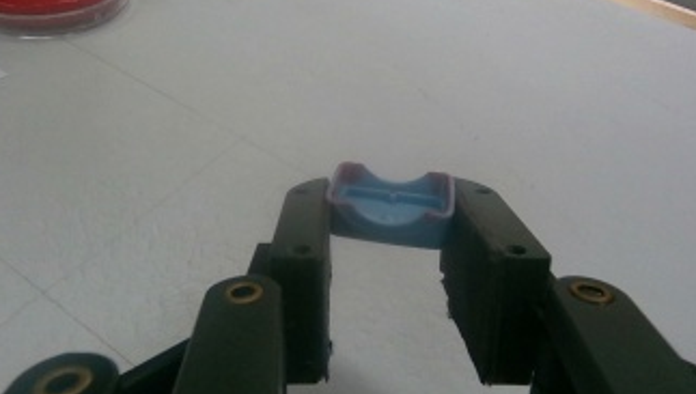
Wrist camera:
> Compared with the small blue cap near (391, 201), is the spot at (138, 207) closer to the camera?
No
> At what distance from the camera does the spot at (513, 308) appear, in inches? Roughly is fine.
3 inches
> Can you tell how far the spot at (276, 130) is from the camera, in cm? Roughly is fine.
20 centimeters
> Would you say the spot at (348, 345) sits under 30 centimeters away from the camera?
Yes
